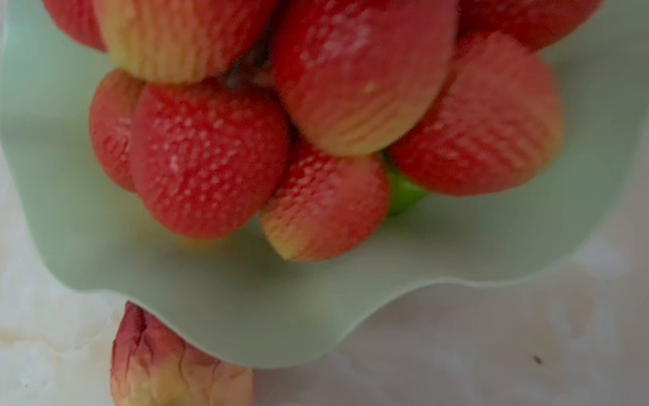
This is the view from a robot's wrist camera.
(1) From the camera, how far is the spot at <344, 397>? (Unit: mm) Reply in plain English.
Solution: The camera sees the spot at <344, 397> at a depth of 157 mm.
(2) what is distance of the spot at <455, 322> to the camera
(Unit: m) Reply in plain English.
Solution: Along the camera's viewing axis, the spot at <455, 322> is 0.165 m out.
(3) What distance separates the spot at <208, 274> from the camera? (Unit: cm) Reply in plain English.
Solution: The range from the camera to the spot at <208, 274> is 12.8 cm.
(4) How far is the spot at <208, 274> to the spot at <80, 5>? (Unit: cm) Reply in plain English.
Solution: Taking depth into account, the spot at <208, 274> and the spot at <80, 5> are 7.9 cm apart.
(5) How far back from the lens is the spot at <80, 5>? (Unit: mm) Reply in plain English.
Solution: The z-distance from the camera to the spot at <80, 5> is 81 mm.
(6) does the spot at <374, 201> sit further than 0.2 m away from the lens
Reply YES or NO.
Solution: NO
